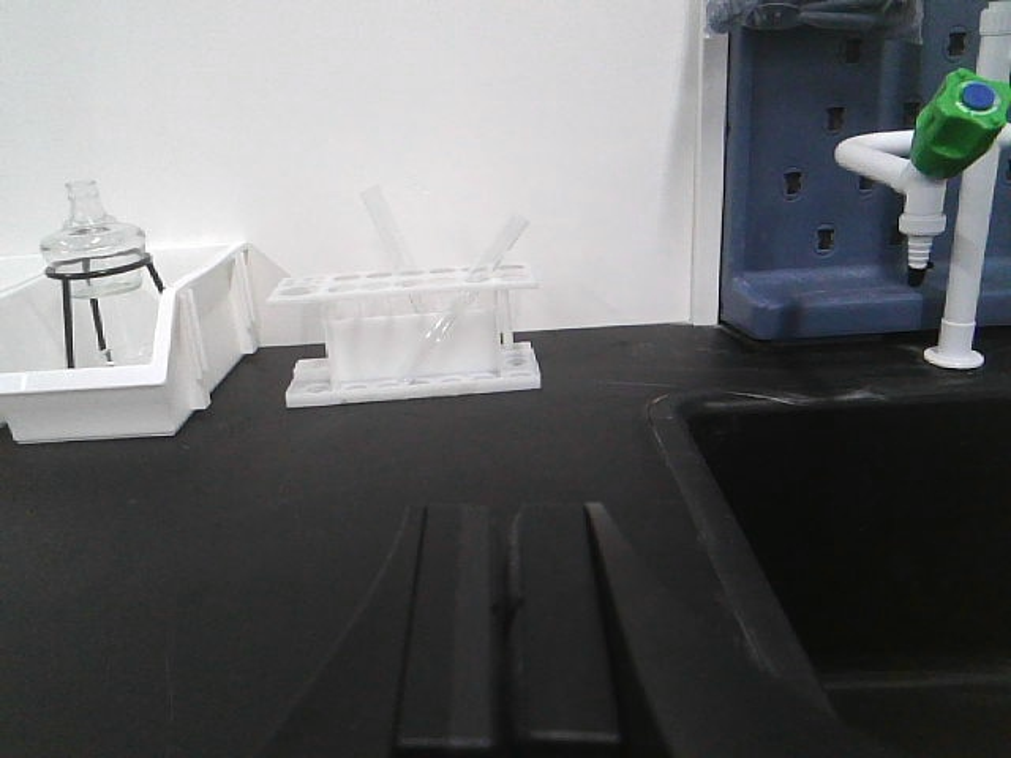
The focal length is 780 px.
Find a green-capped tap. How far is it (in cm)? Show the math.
Pixel: (956, 127)
Opposite edges: (929, 102), (990, 147)
Apparent span = sqrt((990 - 929)^2 + (147 - 102)^2) = 76 px
Physical span ≈ 4.1 cm
Distance = focal length * physical span / apparent span = 780 * 4.1 / 76 = 42.1 cm
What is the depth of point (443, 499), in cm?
51.4
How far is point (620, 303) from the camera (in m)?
0.831
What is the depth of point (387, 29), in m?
0.733
